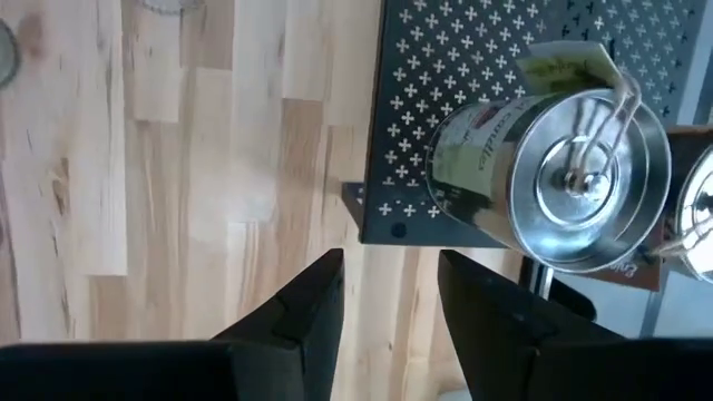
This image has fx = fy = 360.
Distance of the surface at column 384, row 35 from the lens?
approximately 0.208 m
Tell me the distance from the viewpoint to the silvery tin near column 552, row 178.
approximately 0.143 m
is the surface at column 411, row 85 more distant from the lens than the surface at column 27, row 307
(Y/N)
N
Distance from the surface at column 384, row 35 to the surface at column 550, row 108?
approximately 0.111 m
Is the surface at column 165, row 77 or the surface at column 550, row 108 the nearer one?
the surface at column 550, row 108
How much distance separates the camera from the surface at column 612, row 100?
approximately 0.140 m
How far is the surface at column 30, row 203 from me, looking through this camera?
approximately 0.313 m
